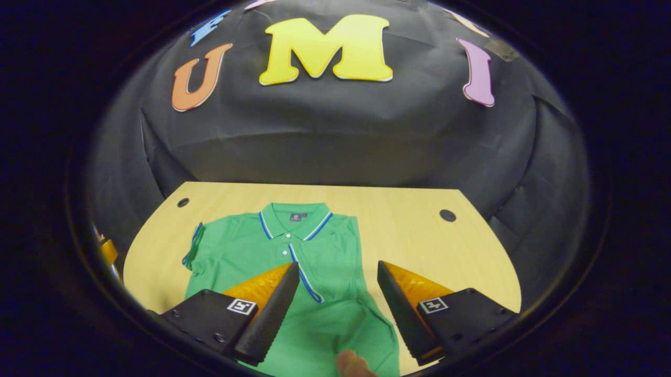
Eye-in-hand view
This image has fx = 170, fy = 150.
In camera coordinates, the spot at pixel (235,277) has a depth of 0.23 m.
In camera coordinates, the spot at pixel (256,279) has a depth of 0.10 m.
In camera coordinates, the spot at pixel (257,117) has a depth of 0.39 m.
